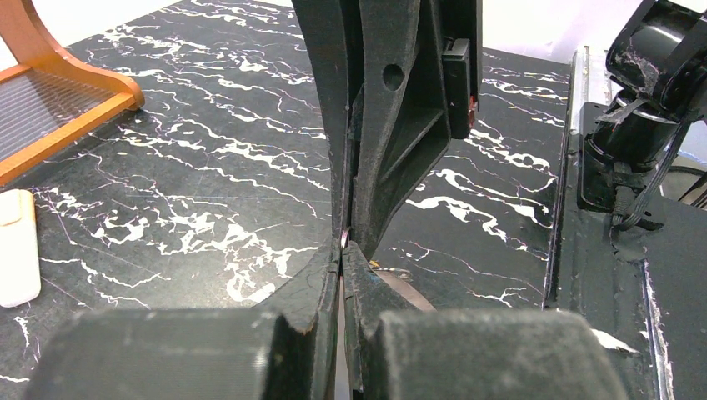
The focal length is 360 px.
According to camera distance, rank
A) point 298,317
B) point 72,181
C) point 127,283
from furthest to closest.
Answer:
point 72,181
point 127,283
point 298,317

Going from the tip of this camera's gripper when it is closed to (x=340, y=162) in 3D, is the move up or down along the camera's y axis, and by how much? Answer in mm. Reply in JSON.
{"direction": "up", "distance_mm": 35}

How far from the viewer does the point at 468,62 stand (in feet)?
0.496

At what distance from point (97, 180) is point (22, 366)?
174 millimetres

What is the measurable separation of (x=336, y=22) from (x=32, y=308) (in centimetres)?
28.4

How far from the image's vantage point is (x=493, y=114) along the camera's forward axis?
0.439 metres

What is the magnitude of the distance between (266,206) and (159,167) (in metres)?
0.124

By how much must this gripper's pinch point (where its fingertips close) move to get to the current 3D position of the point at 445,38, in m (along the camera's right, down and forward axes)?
(0.044, -0.088, 0.003)

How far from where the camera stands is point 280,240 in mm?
296

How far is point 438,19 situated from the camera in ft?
0.452

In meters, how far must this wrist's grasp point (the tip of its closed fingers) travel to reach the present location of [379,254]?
0.145

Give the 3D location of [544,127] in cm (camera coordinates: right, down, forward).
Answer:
(23.5, -9.1, 42.5)

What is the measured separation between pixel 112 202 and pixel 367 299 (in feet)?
1.055

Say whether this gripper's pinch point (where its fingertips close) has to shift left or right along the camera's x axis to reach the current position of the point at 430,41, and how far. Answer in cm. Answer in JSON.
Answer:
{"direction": "right", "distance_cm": 3.4}

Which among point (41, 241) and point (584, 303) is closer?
point (584, 303)

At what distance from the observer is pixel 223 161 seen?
364 mm

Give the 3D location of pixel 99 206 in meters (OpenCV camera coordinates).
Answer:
(-0.220, 0.002, 0.317)

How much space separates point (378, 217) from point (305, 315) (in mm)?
93

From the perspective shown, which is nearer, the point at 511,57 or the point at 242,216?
the point at 242,216

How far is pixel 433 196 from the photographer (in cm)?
33.7

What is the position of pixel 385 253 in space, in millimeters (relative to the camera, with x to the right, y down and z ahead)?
(31, 40, 290)

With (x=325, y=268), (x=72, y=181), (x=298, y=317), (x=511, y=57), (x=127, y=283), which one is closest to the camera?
(x=298, y=317)

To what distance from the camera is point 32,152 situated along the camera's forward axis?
32.9cm

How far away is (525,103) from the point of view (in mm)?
461

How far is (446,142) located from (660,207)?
281 millimetres

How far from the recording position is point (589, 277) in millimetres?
283

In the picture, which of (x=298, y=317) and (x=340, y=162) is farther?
(x=340, y=162)
